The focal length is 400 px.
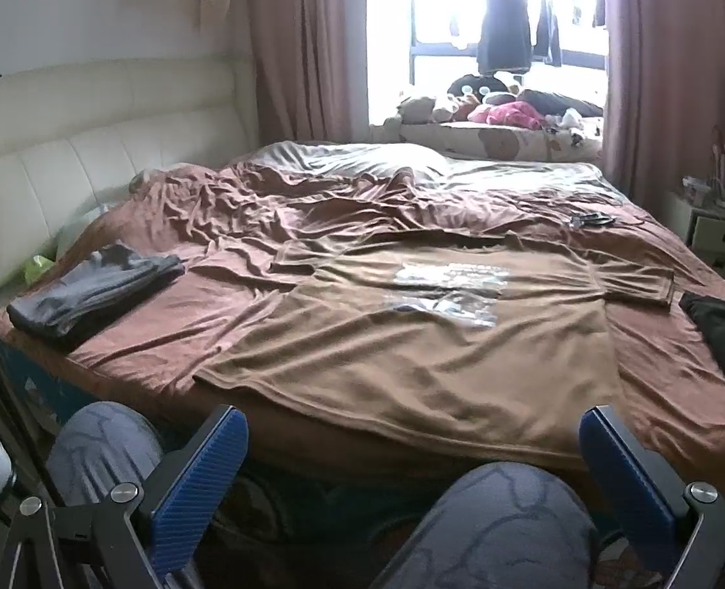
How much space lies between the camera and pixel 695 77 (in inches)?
50.03

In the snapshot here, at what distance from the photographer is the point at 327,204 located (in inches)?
46.72

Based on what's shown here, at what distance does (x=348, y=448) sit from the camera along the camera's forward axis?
404 mm

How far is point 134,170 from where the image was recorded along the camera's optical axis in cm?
131.6

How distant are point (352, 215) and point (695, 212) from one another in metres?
1.435

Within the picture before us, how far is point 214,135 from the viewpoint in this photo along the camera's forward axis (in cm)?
174.2

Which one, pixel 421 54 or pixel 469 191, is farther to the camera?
pixel 421 54

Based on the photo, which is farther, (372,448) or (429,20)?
(429,20)

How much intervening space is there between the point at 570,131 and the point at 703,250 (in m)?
0.889

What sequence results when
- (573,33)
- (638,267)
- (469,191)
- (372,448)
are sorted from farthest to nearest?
(573,33)
(469,191)
(638,267)
(372,448)

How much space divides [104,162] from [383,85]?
1.521 m

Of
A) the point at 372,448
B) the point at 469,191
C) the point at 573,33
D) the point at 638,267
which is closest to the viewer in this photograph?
the point at 372,448

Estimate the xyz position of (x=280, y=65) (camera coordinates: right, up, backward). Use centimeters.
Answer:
(-44.9, 115.6, -182.9)

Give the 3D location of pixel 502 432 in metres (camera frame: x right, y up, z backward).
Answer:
(0.135, -0.137, -0.372)

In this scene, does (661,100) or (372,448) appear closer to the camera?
(372,448)

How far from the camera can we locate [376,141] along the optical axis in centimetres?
200.2

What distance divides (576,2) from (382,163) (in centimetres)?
162.5

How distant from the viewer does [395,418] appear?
40.5 centimetres

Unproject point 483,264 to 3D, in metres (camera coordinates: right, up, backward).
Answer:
(0.245, 0.063, -0.810)

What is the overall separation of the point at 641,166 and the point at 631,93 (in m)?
0.366

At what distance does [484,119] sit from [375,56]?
678 millimetres

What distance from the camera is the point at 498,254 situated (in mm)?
867

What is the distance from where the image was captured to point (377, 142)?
2.005 meters
